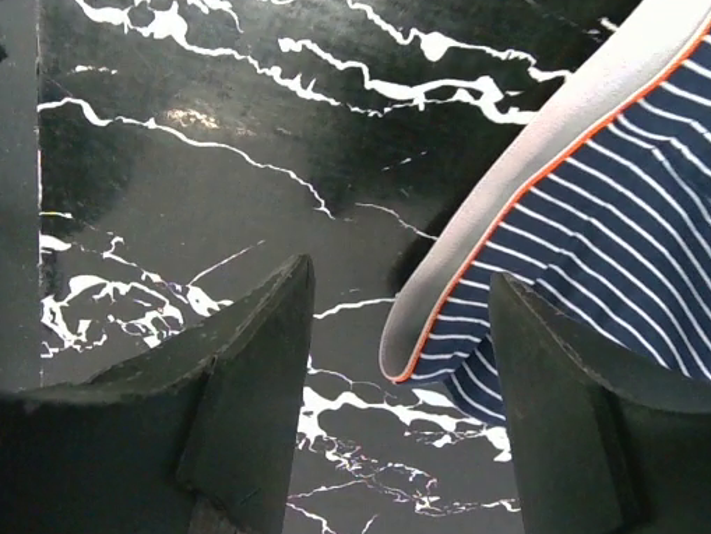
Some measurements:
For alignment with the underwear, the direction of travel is right.
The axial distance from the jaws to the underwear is 1.9 cm.
